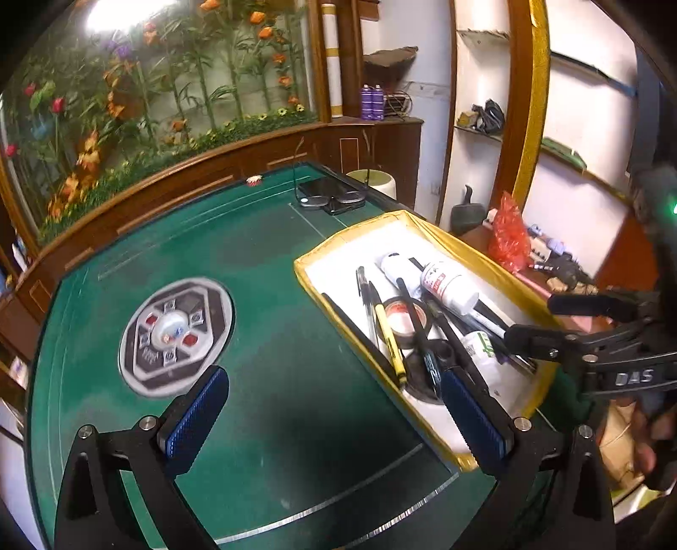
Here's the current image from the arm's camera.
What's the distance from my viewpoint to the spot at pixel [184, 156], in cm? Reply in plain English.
99.9 cm from the camera.
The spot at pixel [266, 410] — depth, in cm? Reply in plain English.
Approximately 22.6 cm.
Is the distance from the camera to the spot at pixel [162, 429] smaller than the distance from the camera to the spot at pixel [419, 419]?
Yes.
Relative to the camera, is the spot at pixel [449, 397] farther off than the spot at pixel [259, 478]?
No.
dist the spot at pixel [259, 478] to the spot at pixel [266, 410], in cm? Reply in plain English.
They're about 6.9 cm apart.
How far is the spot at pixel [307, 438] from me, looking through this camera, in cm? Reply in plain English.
The depth is 20.7 cm.
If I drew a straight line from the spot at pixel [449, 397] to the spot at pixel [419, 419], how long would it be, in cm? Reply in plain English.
10.0 cm
